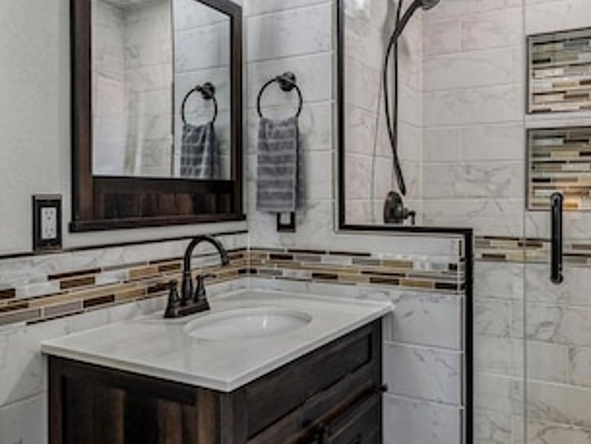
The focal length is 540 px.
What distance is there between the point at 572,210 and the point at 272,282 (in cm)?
118

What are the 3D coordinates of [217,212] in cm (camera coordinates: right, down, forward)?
(-26, -4, 189)

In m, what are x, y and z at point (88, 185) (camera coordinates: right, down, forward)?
(-0.53, -0.10, 1.43)

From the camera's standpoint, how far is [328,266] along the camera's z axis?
1.88 metres

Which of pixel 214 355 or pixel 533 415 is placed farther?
pixel 533 415

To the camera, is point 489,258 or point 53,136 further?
point 489,258

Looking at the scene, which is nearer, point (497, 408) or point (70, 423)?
point (70, 423)

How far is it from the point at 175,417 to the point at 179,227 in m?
0.72

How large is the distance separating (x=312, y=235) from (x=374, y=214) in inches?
9.3

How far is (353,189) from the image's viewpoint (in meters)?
1.92

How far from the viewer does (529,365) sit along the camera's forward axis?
2.09 metres

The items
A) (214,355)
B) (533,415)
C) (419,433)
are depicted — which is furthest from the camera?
(533,415)

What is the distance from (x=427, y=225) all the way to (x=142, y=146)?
3.15ft

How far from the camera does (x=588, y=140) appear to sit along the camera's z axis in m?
2.04

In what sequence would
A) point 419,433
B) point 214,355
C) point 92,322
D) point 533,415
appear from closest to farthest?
1. point 214,355
2. point 92,322
3. point 419,433
4. point 533,415

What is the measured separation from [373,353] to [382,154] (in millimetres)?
766

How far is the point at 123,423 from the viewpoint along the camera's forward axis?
4.02ft

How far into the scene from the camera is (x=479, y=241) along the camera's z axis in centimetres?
185

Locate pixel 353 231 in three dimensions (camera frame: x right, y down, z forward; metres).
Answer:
(0.20, 0.03, 1.84)

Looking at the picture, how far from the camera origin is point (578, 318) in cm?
209

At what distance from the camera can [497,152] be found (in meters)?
2.09

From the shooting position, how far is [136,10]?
5.11ft

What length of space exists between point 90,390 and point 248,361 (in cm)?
40
